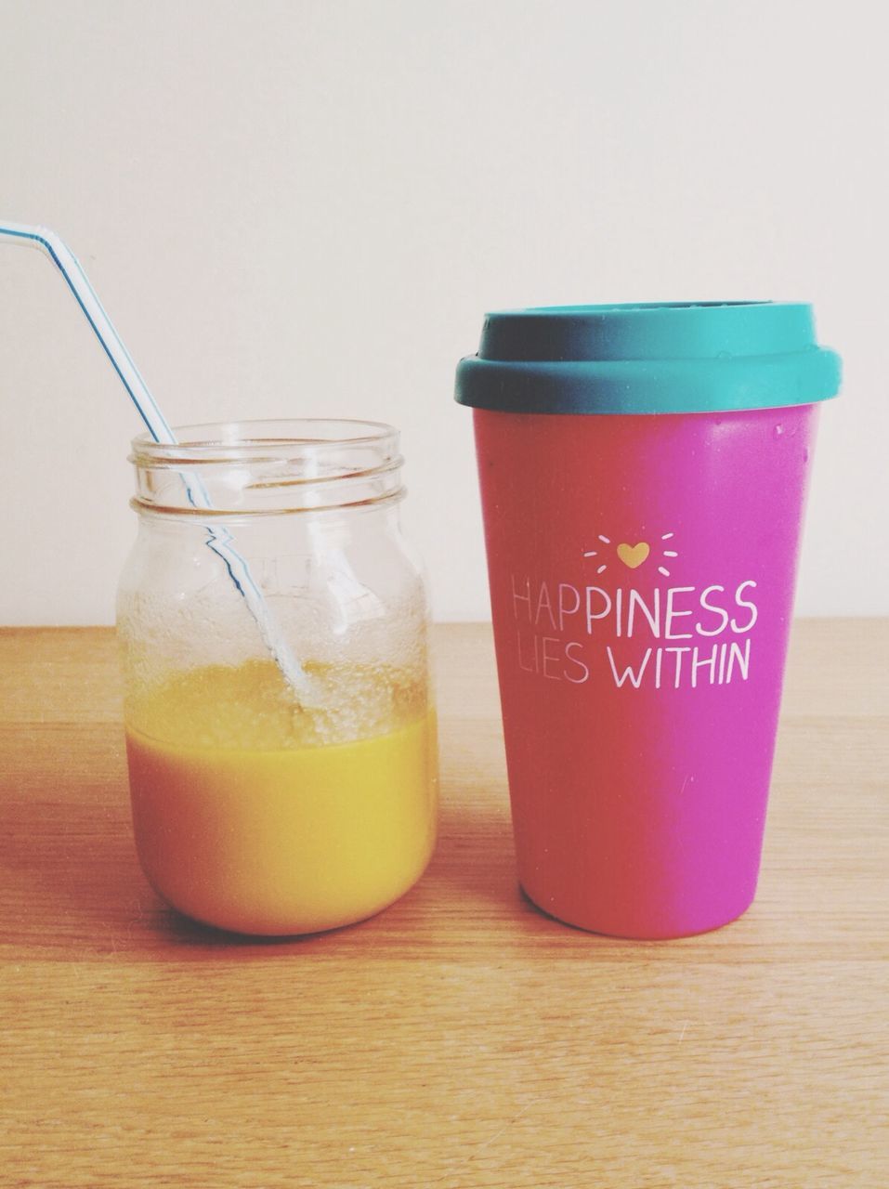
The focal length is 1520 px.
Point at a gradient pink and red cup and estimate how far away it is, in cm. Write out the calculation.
Pixel: (642, 593)
Edges: (633, 934), (651, 307)
Apparent size = √((651 - 633)² + (934 - 307)²) = 627 px
Physical size ≈ 15.2 cm
Distance = focal length × physical size / apparent size = 1520 × 15.2 / 627 = 36.8 cm
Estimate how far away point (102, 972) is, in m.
0.384
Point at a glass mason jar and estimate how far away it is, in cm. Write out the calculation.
Pixel: (279, 674)
Edges: (264, 421), (289, 931)
Apparent size = √((289 - 264)² + (931 - 421)²) = 511 px
Physical size ≈ 13.3 cm
Distance = focal length × physical size / apparent size = 1520 × 13.3 / 511 = 39.6 cm
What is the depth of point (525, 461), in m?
0.367
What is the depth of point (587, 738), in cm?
38.1
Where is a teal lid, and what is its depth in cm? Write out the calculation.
Pixel: (647, 359)
Edges: (459, 363), (837, 356)
Apparent size = √((837 - 459)² + (363 - 356)²) = 378 px
Physical size ≈ 8.7 cm
Distance = focal length × physical size / apparent size = 1520 × 8.7 / 378 = 35.0 cm
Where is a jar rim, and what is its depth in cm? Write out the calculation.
Pixel: (268, 467)
Edges: (137, 475), (403, 461)
Apparent size = √((403 - 137)² + (475 - 461)²) = 266 px
Physical size ≈ 6.9 cm
Distance = focal length × physical size / apparent size = 1520 × 6.9 / 266 = 39.4 cm
